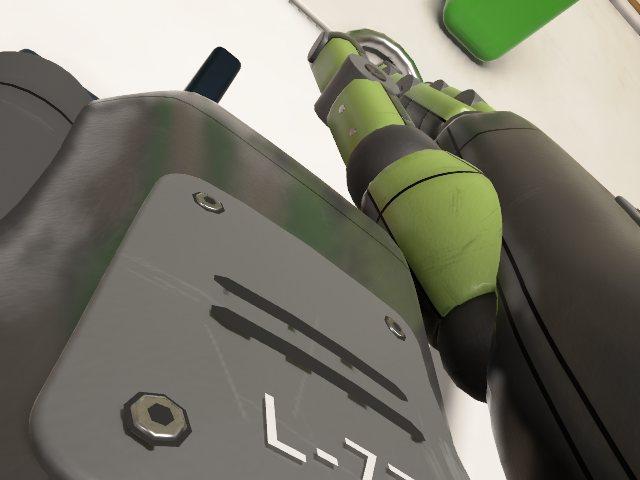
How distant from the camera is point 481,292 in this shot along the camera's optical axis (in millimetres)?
97

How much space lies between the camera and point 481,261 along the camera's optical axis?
9.8cm

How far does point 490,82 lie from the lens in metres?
0.68

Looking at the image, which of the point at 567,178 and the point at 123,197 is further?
the point at 567,178

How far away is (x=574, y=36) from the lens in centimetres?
89.7

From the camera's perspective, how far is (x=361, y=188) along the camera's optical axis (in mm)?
125

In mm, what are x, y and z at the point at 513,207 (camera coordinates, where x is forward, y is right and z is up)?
(102, 34, 6)

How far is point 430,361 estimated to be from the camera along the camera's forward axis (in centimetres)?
7.1

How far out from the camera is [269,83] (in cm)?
47.5

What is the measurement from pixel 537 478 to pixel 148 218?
6.2cm

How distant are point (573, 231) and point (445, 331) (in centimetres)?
2.7

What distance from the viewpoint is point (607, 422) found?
7.0 centimetres

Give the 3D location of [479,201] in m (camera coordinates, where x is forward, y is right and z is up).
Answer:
(0.105, 0.029, 0.007)

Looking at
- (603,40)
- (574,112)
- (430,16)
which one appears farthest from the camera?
(603,40)

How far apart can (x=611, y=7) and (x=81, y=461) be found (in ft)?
4.09

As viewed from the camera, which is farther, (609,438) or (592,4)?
(592,4)

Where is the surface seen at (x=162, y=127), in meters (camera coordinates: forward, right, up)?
(0.068, -0.019, 0.013)

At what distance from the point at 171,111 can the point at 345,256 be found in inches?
1.13

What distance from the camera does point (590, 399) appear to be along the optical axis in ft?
0.24

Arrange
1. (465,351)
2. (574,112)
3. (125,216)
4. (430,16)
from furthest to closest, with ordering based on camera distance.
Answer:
1. (574,112)
2. (430,16)
3. (465,351)
4. (125,216)

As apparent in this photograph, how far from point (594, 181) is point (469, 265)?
0.03 m

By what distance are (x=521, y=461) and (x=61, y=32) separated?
39.3cm

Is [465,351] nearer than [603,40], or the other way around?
[465,351]
